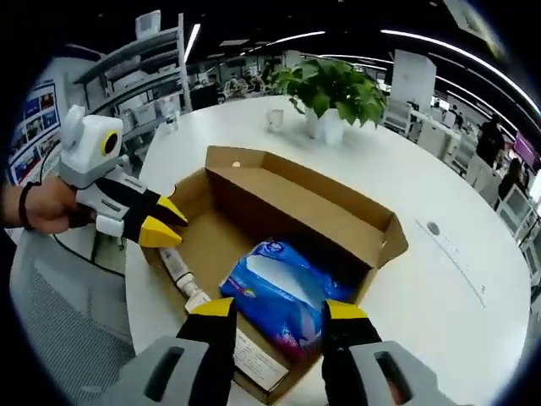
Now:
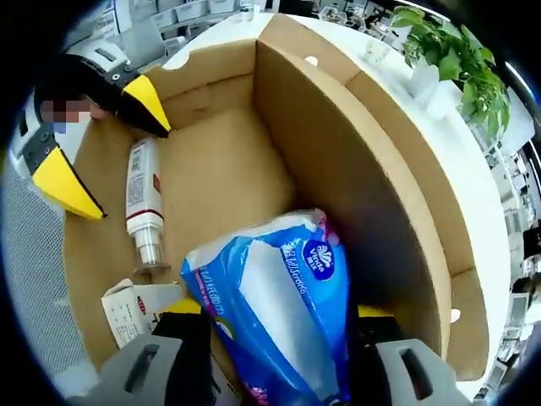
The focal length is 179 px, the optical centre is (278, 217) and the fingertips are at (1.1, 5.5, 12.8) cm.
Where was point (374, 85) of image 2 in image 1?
[277, 157]
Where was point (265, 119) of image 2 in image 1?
[227, 211]
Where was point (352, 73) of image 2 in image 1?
[262, 156]
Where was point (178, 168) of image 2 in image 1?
[189, 251]
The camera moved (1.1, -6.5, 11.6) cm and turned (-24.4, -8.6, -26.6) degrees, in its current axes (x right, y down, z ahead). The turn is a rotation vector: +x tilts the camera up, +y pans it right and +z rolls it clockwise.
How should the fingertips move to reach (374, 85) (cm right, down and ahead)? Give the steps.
In image 1: (277, 157)
Lens distortion: too large to triangulate
Estimated depth ~ 16.0 cm
Right of the camera ~ 12.6 cm
Down from the camera ~ -17.3 cm
Offset = (right, down, depth) - fingertips = (12.6, -17.3, 16.0) - (1.1, 5.5, 12.8) = (11.5, -22.8, 3.2) cm
Between the fingers? no
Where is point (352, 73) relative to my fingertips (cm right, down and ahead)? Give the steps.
In image 1: (262, 156)
Lens distortion: too large to triangulate
Estimated depth ~ 16.8 cm
Right of the camera ~ 9.9 cm
Down from the camera ~ -19.6 cm
Offset = (right, down, depth) - fingertips = (9.9, -19.6, 16.8) - (1.1, 5.5, 12.8) = (8.8, -25.1, 4.0) cm
Between the fingers? no
